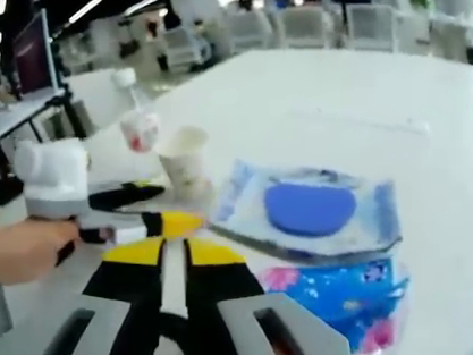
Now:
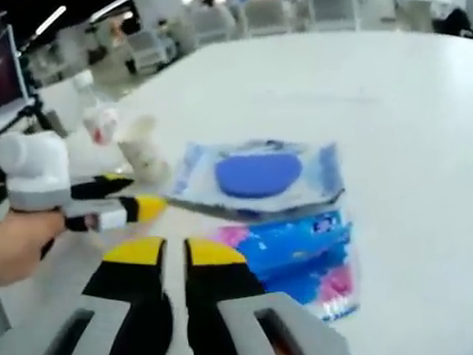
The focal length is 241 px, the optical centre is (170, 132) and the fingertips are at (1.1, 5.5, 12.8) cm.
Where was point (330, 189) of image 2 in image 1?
[386, 236]
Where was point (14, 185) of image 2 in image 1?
[29, 192]
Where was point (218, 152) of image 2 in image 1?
[268, 176]
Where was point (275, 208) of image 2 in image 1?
[329, 251]
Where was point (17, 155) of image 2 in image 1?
[32, 164]
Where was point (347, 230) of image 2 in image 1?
[403, 286]
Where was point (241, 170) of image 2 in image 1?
[292, 201]
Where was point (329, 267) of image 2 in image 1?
[376, 318]
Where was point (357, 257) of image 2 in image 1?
[406, 311]
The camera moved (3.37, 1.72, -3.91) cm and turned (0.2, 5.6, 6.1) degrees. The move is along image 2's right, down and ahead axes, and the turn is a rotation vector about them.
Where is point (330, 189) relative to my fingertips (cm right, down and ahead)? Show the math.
Same point in image 1: (386, 236)
Lens distortion: too large to triangulate
Depth by eye ≈ 19.1 cm
Right of the camera ≈ 15.5 cm
Down from the camera ≈ 5.5 cm
Offset = (right, down, depth) - fingertips = (15.5, 5.5, 19.1) - (1.1, 5.5, 12.8) = (14.4, 0.0, 6.3) cm
If I closed now, would that point be between the fingertips? no
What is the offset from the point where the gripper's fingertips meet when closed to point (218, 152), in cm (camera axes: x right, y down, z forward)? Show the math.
Same point in image 1: (268, 176)
Lens distortion: too large to triangulate
Depth by eye ≈ 33.9 cm
Right of the camera = (x - centre x) * depth / focal length = (218 - 170) * 33.9 / 241 = 6.8 cm
Down from the camera = (y - centre y) * depth / focal length = (152 - 132) * 33.9 / 241 = 2.8 cm
Offset = (right, down, depth) - fingertips = (6.8, 2.8, 33.9) - (1.1, 5.5, 12.8) = (5.7, -2.7, 21.1) cm
If I closed now, would that point be between the fingertips? no
